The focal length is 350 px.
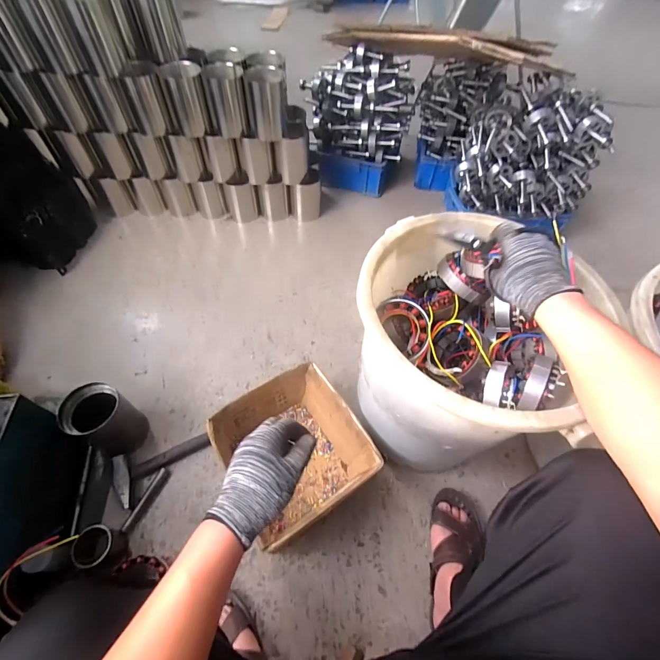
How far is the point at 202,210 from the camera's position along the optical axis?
1.345m

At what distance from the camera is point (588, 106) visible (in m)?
1.026

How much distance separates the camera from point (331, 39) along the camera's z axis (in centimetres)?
121.9

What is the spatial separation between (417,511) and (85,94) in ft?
4.762

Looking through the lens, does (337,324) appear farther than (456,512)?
Yes

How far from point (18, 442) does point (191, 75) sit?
1.050 meters

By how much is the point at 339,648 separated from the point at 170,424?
60.5cm

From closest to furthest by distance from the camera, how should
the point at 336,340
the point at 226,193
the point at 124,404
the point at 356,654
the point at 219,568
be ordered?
the point at 219,568, the point at 356,654, the point at 124,404, the point at 336,340, the point at 226,193

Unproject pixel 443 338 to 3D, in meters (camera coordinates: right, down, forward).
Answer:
(0.229, 0.018, 0.705)

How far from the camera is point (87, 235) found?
1.269 metres

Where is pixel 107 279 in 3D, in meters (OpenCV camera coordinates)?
(-0.764, -0.174, 1.200)

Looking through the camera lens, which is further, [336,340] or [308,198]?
[308,198]

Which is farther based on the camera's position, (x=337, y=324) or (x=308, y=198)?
(x=308, y=198)

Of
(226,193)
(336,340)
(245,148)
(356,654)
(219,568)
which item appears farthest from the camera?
(226,193)

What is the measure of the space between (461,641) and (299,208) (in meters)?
1.283

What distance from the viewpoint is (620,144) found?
1.980m

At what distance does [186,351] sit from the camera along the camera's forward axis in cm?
102.0

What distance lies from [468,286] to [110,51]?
43.90 inches

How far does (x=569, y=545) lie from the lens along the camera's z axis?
1.205ft

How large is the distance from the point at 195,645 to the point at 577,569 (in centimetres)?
37.5

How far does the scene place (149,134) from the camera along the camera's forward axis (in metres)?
1.111

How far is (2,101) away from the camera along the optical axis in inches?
41.06

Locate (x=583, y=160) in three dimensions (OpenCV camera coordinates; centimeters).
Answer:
(79.3, -53.1, 109.4)
